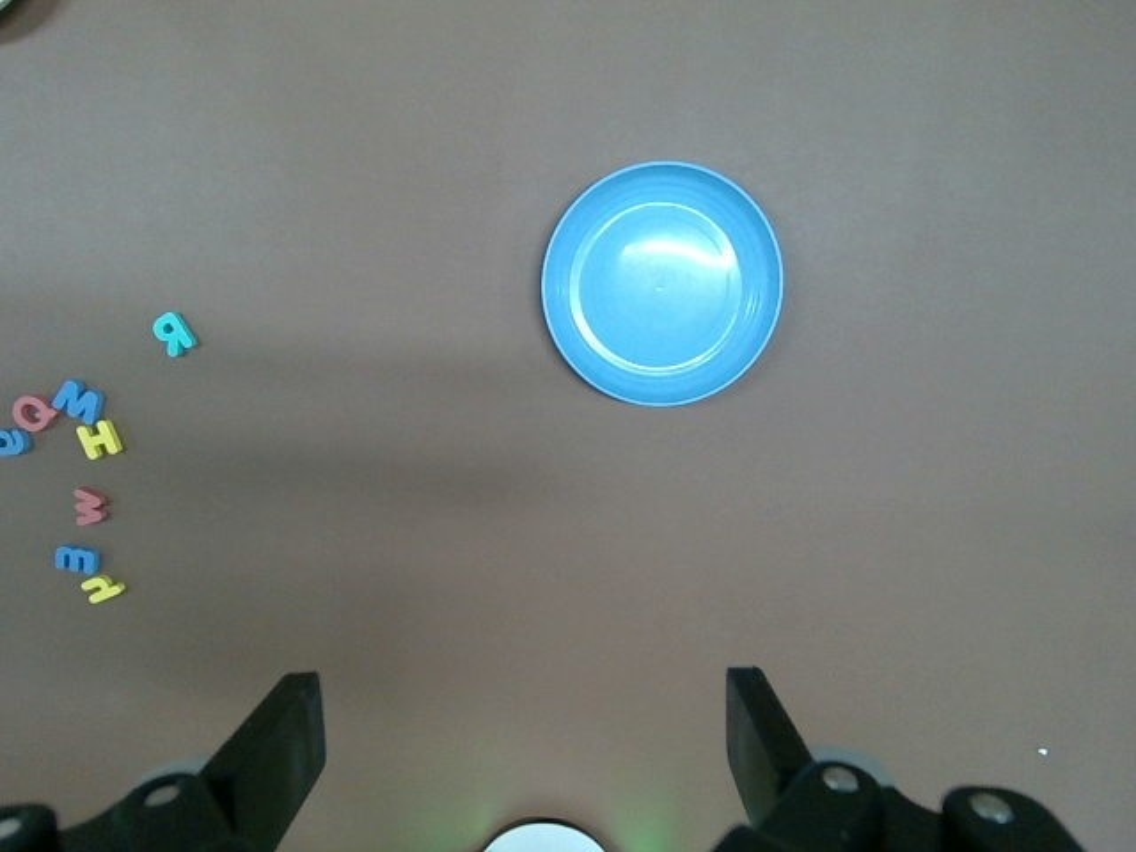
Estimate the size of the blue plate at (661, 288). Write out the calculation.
Real size ≈ 19.6 cm
Edge pixels: (662, 162), (662, 405)
Size in the image = 405 − 162 = 243 px
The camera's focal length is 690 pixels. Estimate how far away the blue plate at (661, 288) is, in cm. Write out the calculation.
Distance = focal length × real size ÷ size in the image = 690 × 19.6 ÷ 243 = 55.7 cm
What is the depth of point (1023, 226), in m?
0.563
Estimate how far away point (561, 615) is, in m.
0.653
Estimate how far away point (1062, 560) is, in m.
0.625
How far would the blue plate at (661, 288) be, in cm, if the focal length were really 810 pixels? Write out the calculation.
Distance = focal length × real size ÷ size in the image = 810 × 19.6 ÷ 243 = 65.3 cm
